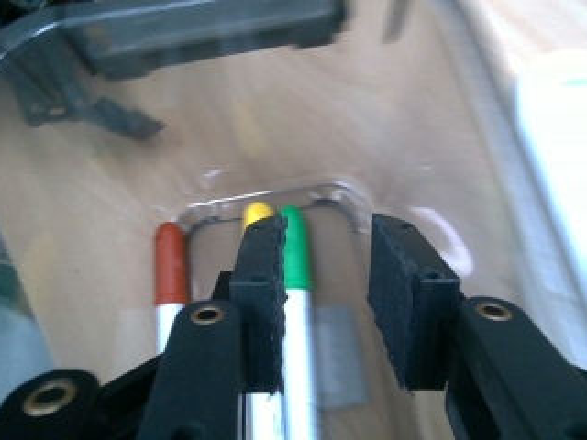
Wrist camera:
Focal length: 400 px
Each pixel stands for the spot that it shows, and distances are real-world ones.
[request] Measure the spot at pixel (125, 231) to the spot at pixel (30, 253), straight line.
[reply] 61 mm.
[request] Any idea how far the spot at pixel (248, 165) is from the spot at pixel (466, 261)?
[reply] 141 mm.
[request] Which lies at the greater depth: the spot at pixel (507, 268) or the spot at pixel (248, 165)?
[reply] The spot at pixel (248, 165).
